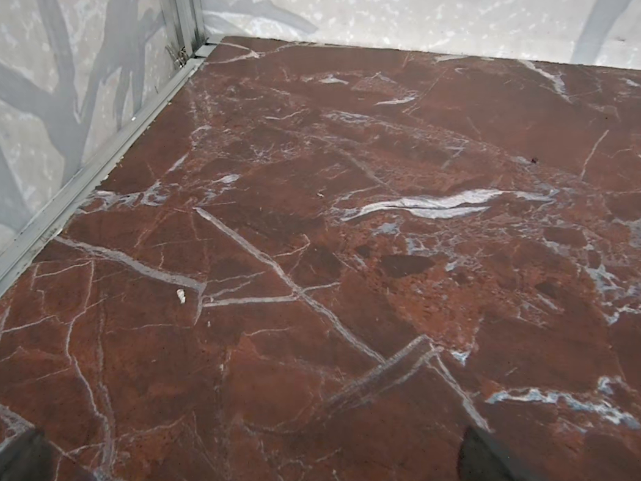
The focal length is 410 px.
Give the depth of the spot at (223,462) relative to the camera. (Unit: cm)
about 16.7 cm
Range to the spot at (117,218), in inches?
about 9.7 in
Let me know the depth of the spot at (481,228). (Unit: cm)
about 25.4 cm
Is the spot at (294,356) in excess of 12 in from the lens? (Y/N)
N
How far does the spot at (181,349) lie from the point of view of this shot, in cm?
about 19.5 cm
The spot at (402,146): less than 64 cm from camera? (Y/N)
Y
